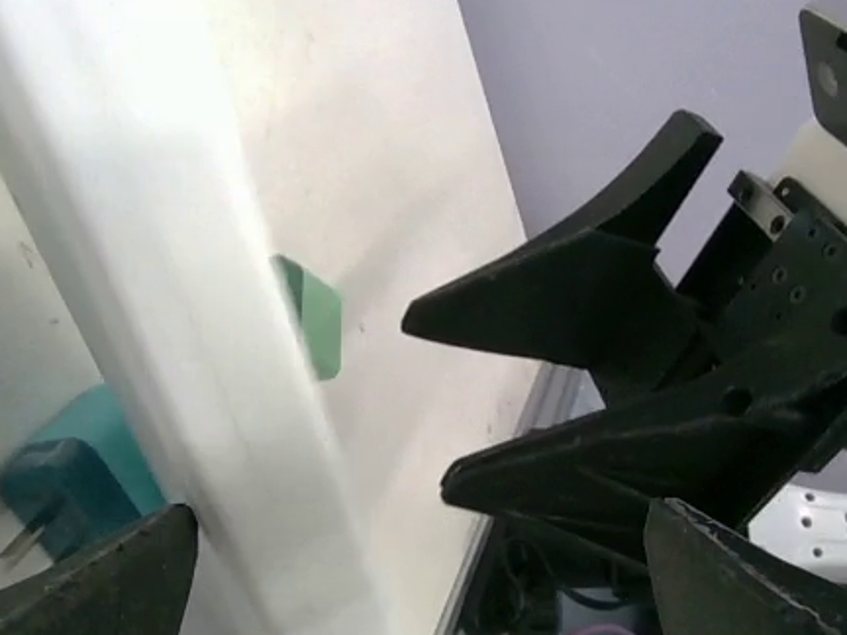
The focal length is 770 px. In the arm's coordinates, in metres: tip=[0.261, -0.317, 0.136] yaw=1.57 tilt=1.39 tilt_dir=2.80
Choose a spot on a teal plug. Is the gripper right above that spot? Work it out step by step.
Teal plug: at (71, 492)
Spot straight below the gripper: (337, 518)
Error right in the picture ~ 0.002 m
Error up in the picture ~ 0.014 m
Picture right, in the arm's axes = (cos(yaw), sin(yaw)) = (cos(1.57), sin(1.57)) = (0.001, 1.000)
Picture up, in the arm's axes = (-sin(yaw), cos(yaw)) = (-1.000, 0.001)
Move = error right * picture right + error up * picture up = 0.002 * (0.001, 1.000) + 0.014 * (-1.000, 0.001) = (-0.014, 0.002) m
Target = tip + move = (0.261, -0.317) + (-0.014, 0.002) = (0.247, -0.315) m
Length of the move = sqrt((-0.014)**2 + 0.002**2) = 0.014 m
Lined up (within 0.02 m)? 0.014 < 0.02, so yes
